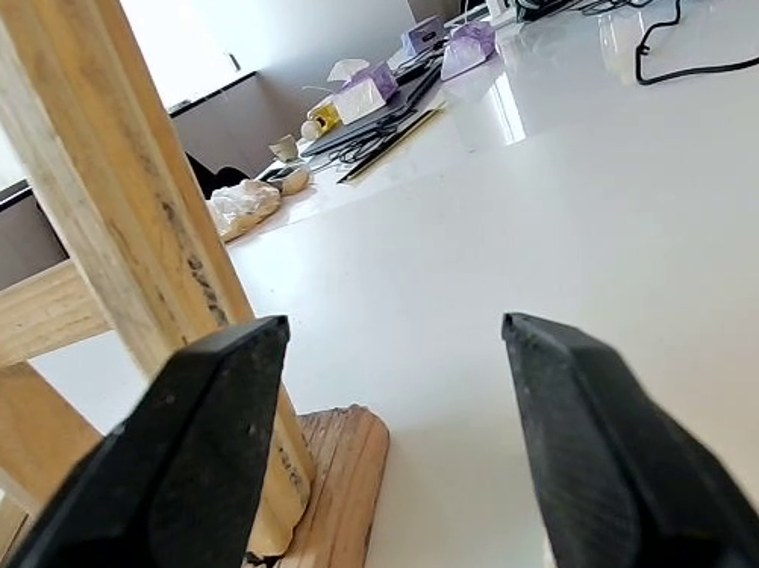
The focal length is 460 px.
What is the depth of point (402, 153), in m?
0.62
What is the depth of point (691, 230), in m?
0.24
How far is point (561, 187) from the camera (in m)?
0.34
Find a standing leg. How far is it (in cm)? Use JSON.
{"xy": [105, 197], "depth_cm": 10.9}
